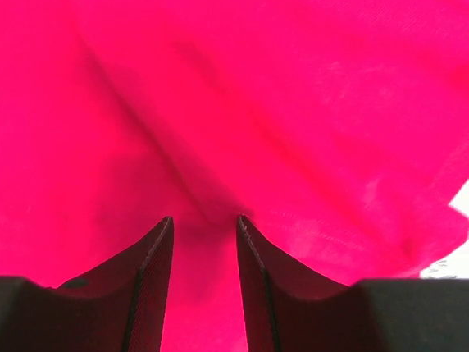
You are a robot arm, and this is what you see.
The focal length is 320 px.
Question: Would the hand remain short of the red cloth at (114, 107) following a 0.5in forward move along its axis? Reply YES or NO.
Answer: YES

Question: sideways offset the red cloth at (114, 107) vs gripper
Answer in inches.
Answer: Left by 1.5in

